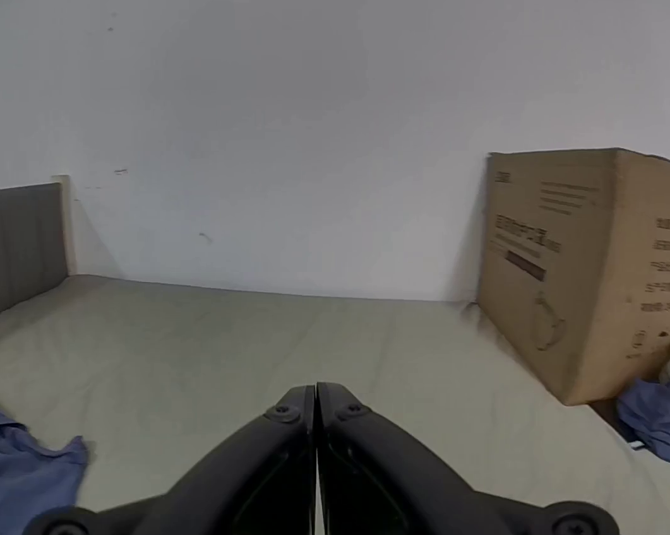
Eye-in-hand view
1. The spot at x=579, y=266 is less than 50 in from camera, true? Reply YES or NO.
YES
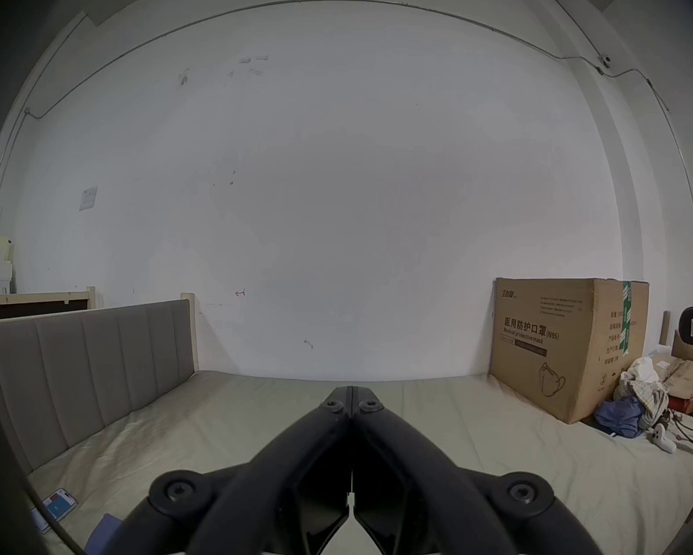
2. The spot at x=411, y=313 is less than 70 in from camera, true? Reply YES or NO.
YES
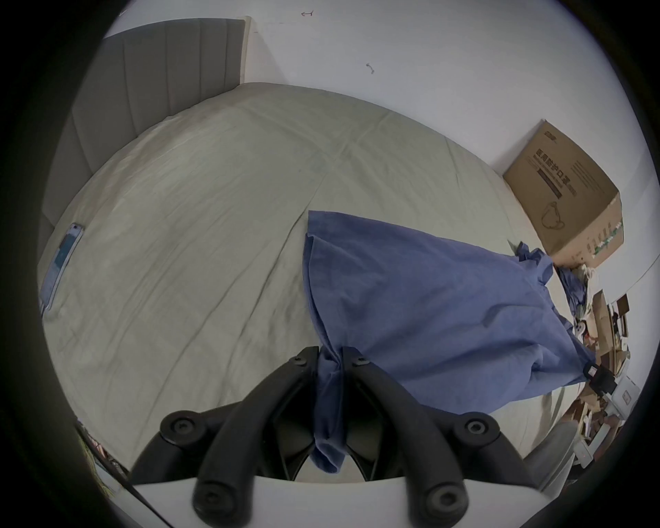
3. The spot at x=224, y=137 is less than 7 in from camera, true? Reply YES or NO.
NO
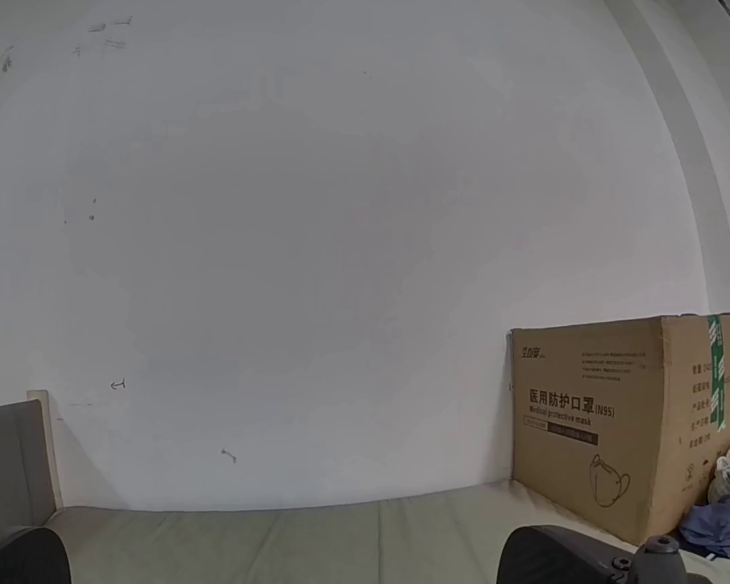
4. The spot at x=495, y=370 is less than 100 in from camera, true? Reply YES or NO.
YES
